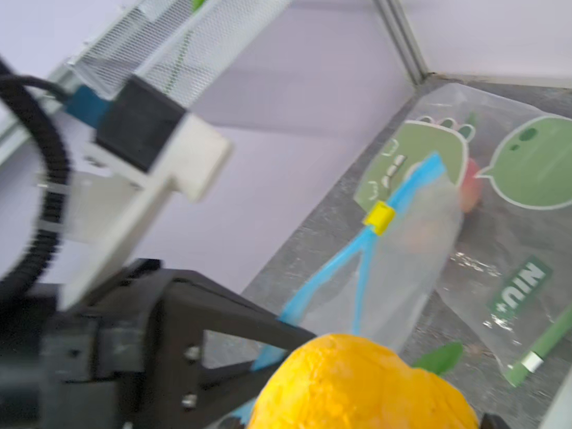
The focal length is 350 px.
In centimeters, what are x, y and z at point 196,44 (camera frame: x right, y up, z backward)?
(-9.6, 18.1, -44.8)

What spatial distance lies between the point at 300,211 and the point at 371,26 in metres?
0.367

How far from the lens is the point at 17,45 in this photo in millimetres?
529

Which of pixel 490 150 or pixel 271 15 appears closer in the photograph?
pixel 490 150

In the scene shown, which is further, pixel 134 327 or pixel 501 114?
pixel 501 114

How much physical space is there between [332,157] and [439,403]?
2.224 ft

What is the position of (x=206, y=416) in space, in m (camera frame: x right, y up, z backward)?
(-0.032, -0.081, -0.154)

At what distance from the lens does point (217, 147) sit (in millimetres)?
141

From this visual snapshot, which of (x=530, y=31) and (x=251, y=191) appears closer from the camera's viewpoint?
(x=530, y=31)

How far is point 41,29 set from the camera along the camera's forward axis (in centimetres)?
53.1

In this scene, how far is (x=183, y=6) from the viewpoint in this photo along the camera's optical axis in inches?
20.85

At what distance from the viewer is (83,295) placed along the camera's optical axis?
0.156 m

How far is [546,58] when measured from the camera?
0.470 meters

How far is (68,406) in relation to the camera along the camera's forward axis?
12.9cm

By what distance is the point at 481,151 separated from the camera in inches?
15.28

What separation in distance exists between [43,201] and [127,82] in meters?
0.055

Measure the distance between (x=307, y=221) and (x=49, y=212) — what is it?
1.778ft
